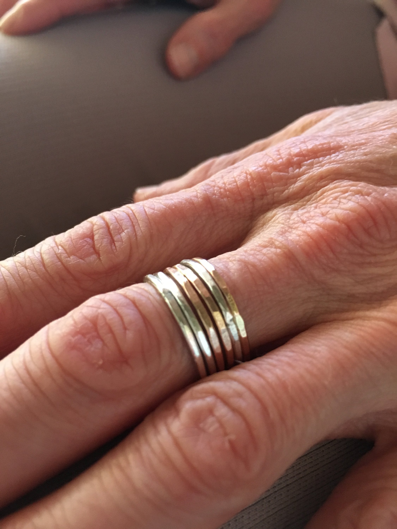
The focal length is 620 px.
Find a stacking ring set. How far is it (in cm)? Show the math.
Pixel: (204, 313)
Edges: (176, 265), (232, 365)
Size in pixels = sqrt((232 - 176)^2 + (365 - 265)^2) = 115 px
Actual size: about 1.9 cm
Distance from the camera = focal length * actual size / size in pixels = 620 * 1.9 / 115 = 10.2 cm
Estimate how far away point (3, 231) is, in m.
0.138
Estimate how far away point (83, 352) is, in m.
0.096
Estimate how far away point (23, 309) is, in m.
0.111
